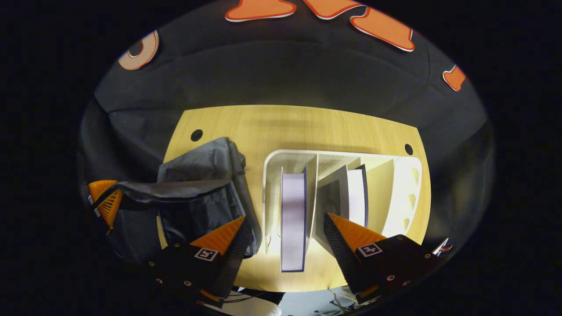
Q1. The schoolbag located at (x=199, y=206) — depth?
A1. That's 32.3 centimeters.

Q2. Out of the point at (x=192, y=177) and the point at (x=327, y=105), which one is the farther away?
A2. The point at (x=327, y=105) is further.

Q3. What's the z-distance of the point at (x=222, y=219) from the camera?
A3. I'd say 31.2 centimeters.

